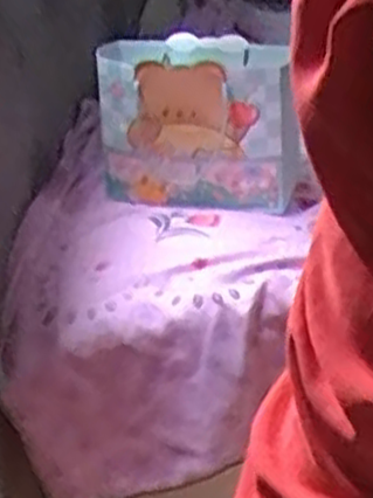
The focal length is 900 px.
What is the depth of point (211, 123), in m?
1.073
